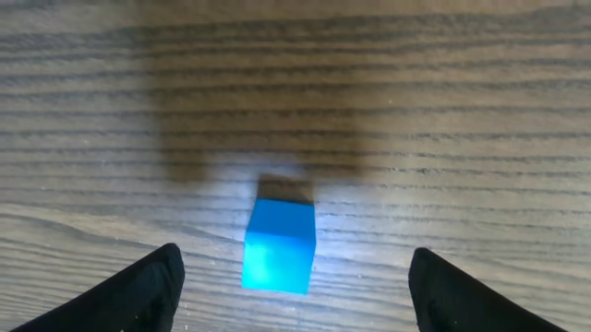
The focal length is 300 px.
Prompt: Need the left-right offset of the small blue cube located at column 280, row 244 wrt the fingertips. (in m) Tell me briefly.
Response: Close to 0.005 meters left.

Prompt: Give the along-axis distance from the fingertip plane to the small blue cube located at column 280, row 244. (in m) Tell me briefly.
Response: Still 0.010 meters.

